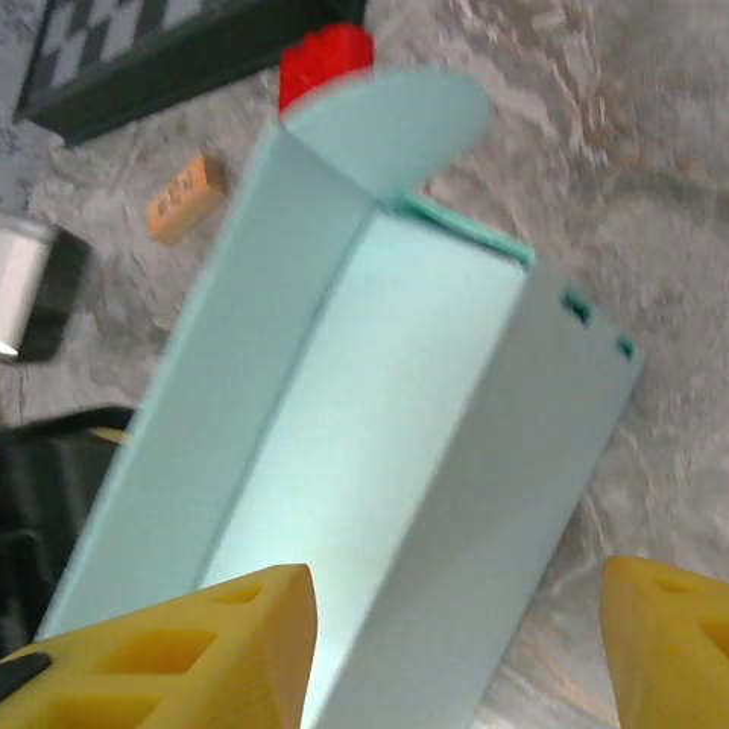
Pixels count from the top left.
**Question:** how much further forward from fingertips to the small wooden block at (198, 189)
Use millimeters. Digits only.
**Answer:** 301

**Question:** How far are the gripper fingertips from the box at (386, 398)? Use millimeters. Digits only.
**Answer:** 41

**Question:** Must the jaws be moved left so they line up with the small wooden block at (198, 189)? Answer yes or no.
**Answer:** yes

